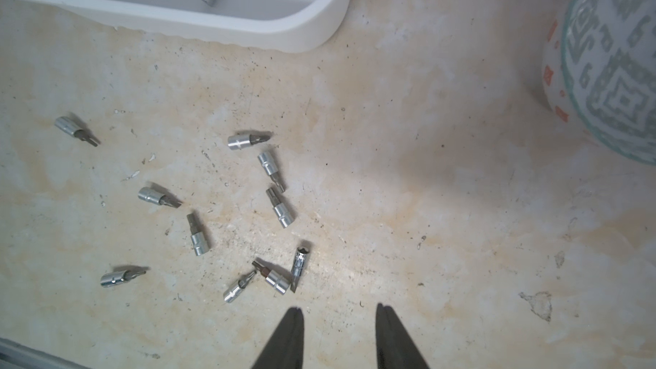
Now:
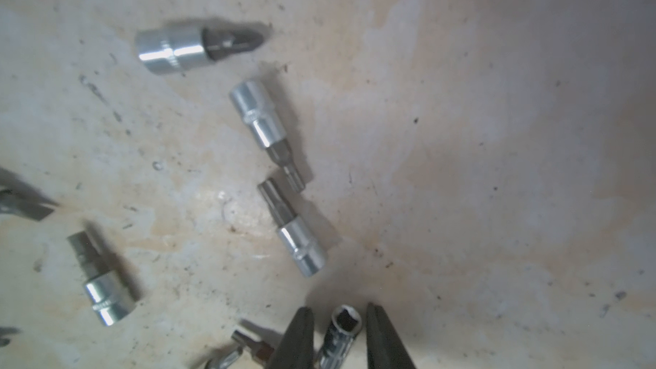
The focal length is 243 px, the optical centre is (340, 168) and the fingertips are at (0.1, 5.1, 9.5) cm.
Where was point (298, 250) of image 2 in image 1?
[281, 216]
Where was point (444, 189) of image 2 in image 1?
[341, 191]
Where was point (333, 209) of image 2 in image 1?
[297, 201]
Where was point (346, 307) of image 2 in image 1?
[303, 247]
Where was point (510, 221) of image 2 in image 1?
[369, 204]
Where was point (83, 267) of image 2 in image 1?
[191, 228]
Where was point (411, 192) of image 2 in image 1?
[328, 193]
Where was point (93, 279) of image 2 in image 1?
[194, 233]
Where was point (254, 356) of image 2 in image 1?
[261, 275]
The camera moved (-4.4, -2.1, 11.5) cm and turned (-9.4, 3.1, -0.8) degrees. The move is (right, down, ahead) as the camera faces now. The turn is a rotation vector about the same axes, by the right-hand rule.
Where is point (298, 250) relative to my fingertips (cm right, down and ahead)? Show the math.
Same point in image 1: (281, 216)
Lens distortion: small
With the camera's turn undone = (281, 216) rotated by (9.4, -3.1, 0.8) degrees = (268, 175)
Shift in y = 175 − 250 = -75 px
Pixels from centre = 175 − 168 = 7 px
Depth = (focal length × move down − pixels from centre × move ahead) / shift = (243 × (-2.1) − 7 × 11.5) / (-75) = (-510.3 − 80.5) / (-75) = -590.8 / (-75) = 7.9 cm
Right of the camera ≈ -1.4 cm
Down from the camera ≈ 2.5 cm
Offset = (right, down, depth) − fingertips = (-1.4, 2.5, 7.9) − (0.1, 5.1, 9.5) = (-1.5, -2.6, -1.6) cm
Between the fingers? no
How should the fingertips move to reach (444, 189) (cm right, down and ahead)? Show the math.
Same point in image 1: (341, 191)
Lens distortion: small
With the camera's turn undone = (341, 191) rotated by (9.4, -3.1, 0.8) degrees = (328, 151)
Shift in x = 328 − 444 = -116 px
Pixels from centre = 328 − 340 = -12 px
Depth = (focal length × move right − pixels from centre × move ahead) / shift = (243 × (-4.4) − (-12) × 11.5) / (-116) = (-1069.2 − (-138)) / (-116) = -931.2 / (-116) = 8.0 cm
Right of the camera = (x − centre x) × depth / focal length = (444 − 340) × 8.0 / 243 = 3.4 cm
Down from the camera = (y − centre y) × depth / focal length = (189 − 168) × 8.0 / 243 = 0.7 cm
Offset = (right, down, depth) − fingertips = (3.4, 0.7, 8.0) − (0.1, 5.1, 9.5) = (3.3, -4.4, -1.5) cm
Between the fingers? no
